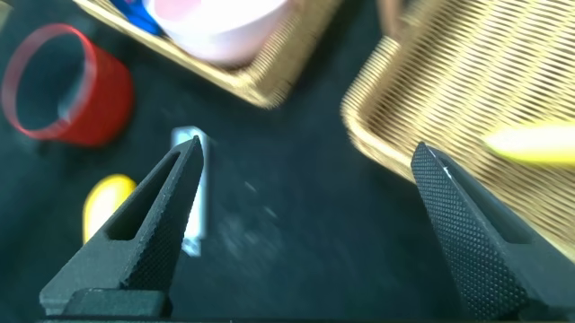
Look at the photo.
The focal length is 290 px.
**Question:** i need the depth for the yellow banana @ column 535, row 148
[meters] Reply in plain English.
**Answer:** From the viewpoint of this photo, the yellow banana @ column 535, row 148 is 0.220 meters away.

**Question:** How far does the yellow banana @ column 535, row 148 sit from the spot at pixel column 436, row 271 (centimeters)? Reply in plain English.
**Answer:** The real-world distance between the spot at pixel column 436, row 271 and the yellow banana @ column 535, row 148 is approximately 13.0 centimeters.

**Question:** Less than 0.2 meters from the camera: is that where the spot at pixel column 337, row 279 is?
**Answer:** No.

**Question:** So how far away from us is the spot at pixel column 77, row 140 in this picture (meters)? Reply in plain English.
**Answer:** The distance between the lens and the spot at pixel column 77, row 140 is 0.381 meters.

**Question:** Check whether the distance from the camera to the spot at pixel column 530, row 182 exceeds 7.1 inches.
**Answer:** Yes.

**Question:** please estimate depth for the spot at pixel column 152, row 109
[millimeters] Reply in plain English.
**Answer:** The camera is separated from the spot at pixel column 152, row 109 by 393 millimeters.

